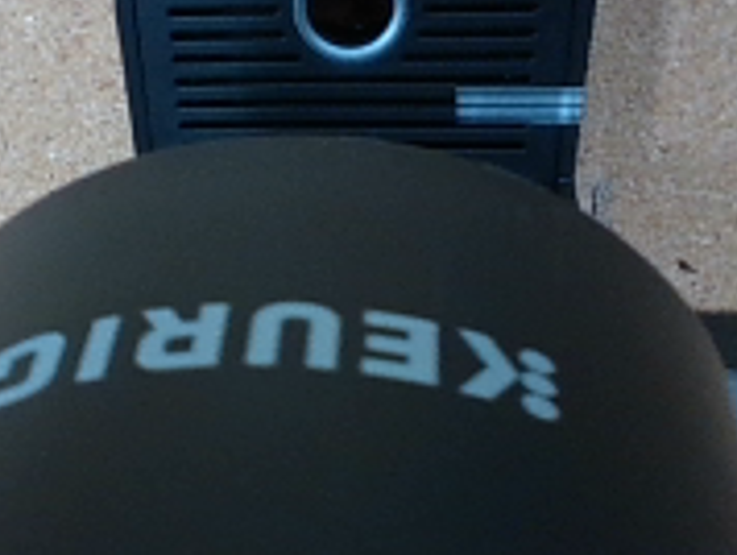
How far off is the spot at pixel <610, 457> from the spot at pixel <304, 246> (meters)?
I'd say 0.037 meters.
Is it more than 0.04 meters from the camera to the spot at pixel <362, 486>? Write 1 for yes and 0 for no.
1
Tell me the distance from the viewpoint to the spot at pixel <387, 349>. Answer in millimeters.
118 millimeters, roughly.
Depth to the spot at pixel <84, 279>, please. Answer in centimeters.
I'd say 13.1 centimeters.
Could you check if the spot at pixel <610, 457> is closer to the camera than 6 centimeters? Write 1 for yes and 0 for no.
0
